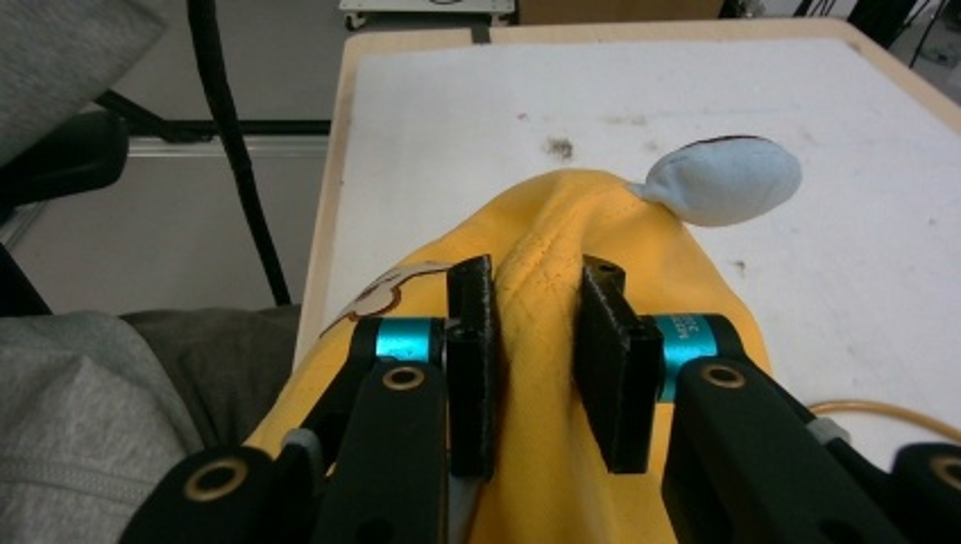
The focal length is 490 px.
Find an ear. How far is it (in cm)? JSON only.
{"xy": [719, 180], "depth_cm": 8.7}
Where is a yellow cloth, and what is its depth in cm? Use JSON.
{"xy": [545, 295], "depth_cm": 9.0}
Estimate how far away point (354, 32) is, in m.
1.892
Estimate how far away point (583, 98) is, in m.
0.440
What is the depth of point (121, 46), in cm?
32.1
